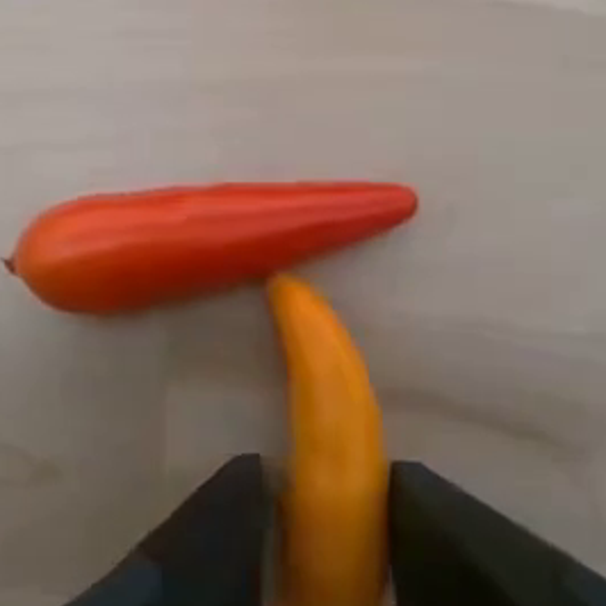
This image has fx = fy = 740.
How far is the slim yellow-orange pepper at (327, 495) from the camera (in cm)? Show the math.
Physical size ≈ 1.4 cm
Opposite edges: (279, 497), (386, 493)
Apparent size = √((386 - 279)² + (497 - 493)²) = 107 px
Distance from the camera = focal length × physical size / apparent size = 740 × 1.4 / 107 = 9.7 cm
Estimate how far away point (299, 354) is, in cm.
10.0
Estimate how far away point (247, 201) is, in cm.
9.9
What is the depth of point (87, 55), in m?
0.103
